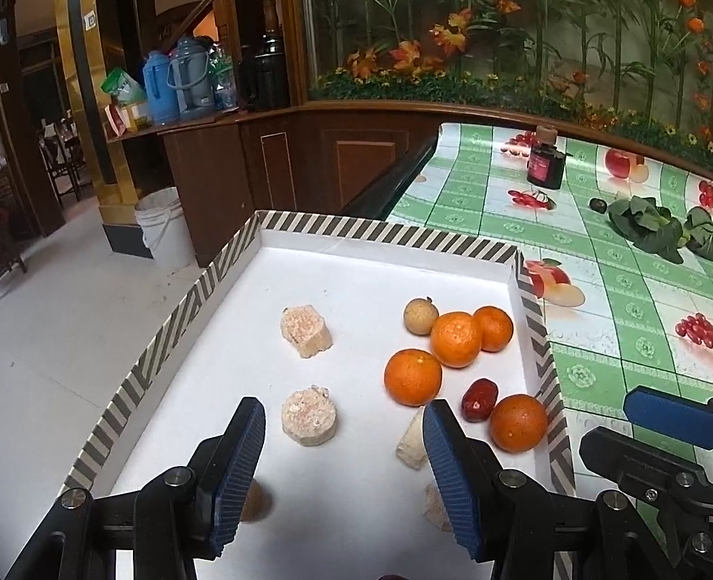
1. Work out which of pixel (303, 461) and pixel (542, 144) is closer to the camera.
Pixel (303, 461)
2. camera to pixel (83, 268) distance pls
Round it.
1.85 m
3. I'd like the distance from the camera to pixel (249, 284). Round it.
0.28 m
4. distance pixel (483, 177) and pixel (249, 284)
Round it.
0.40 m
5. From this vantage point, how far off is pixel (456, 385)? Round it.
0.21 m
